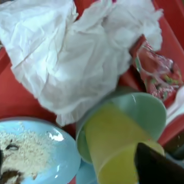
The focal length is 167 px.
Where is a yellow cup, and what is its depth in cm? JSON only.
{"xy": [119, 140], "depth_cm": 15.8}
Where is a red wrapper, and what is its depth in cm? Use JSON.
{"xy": [158, 71], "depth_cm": 20.8}
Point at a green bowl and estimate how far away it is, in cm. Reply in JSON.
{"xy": [147, 110], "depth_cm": 21.9}
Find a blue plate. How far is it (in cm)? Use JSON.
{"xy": [69, 156], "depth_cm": 26.2}
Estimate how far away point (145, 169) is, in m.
0.082
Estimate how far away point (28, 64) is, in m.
0.153
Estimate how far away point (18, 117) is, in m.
0.211
